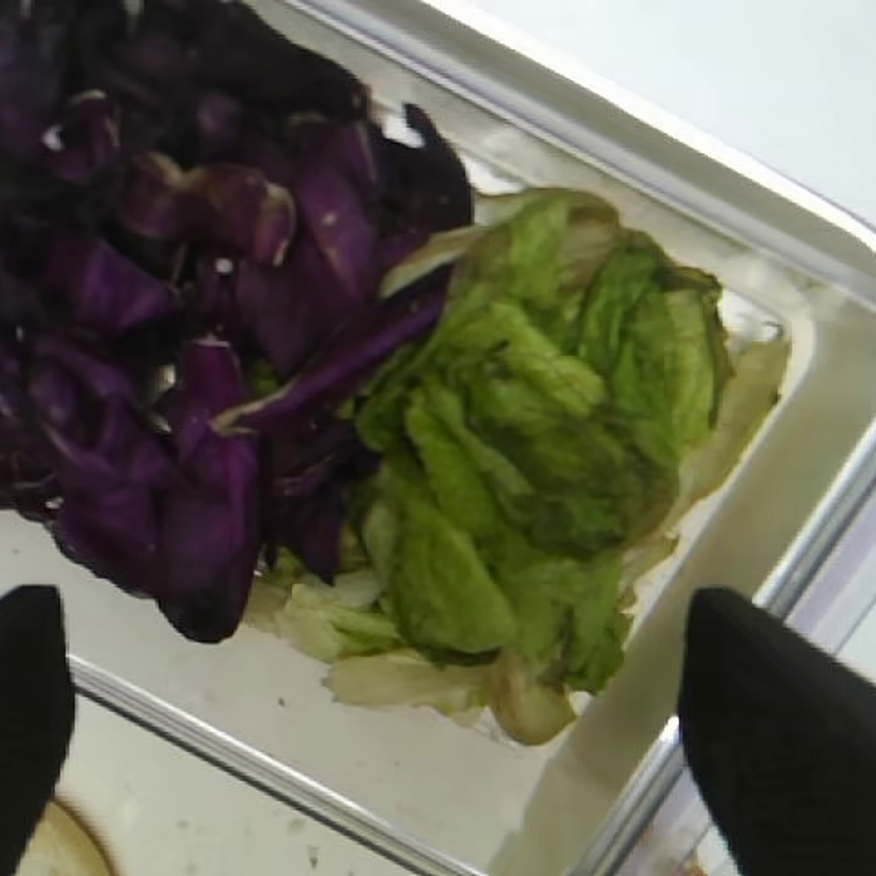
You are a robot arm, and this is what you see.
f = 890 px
The off-center distance of the tray located at x=448, y=798 from the gripper centerline is 18 millimetres to the right.
The approach depth from the fingertips to the tray located at x=448, y=798 is about 75 millimetres.
In the camera picture, the vertical way to aim at the tray located at x=448, y=798 is down.
